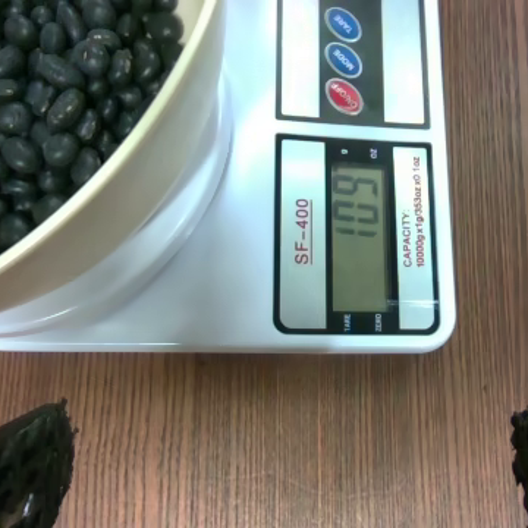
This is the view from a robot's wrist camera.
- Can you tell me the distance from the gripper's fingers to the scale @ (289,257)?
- Distance is 7.2 centimetres.
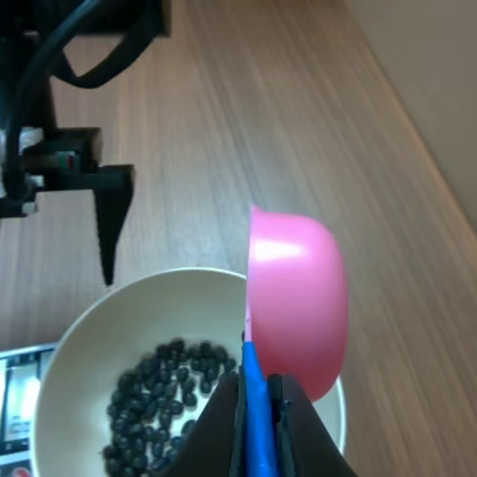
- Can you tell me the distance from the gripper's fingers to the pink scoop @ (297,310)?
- Distance is 3.6 centimetres.
